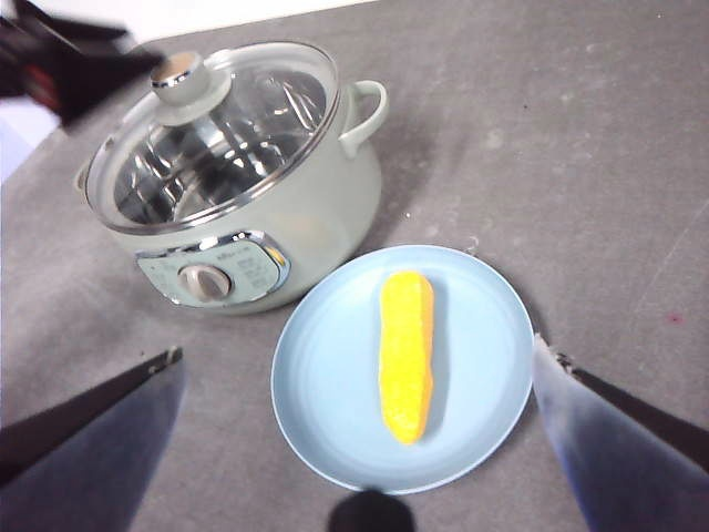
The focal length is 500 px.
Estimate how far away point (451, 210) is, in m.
0.478
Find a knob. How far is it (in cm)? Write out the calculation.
Position in the image: (205, 282)
Opposite edges: (186, 266), (224, 296)
Size in the image = √((224 - 186)² + (296 - 266)²) = 48 px
Actual size ≈ 3.8 cm
Distance from the camera = focal length · actual size / size in the image = 500 · 3.8 / 48 = 39.6 cm
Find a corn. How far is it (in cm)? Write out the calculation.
Position in the image: (407, 293)
Opposite edges: (405, 443), (407, 272)
Size in the image = √((407 - 405)² + (443 - 272)²) = 171 px
Actual size ≈ 12.8 cm
Distance from the camera = focal length · actual size / size in the image = 500 · 12.8 / 171 = 37.4 cm
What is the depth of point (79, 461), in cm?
8.6
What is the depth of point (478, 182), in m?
0.489
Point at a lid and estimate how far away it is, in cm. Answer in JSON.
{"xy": [225, 122], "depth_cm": 52.5}
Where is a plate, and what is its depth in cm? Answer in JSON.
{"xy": [326, 360], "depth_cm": 41.2}
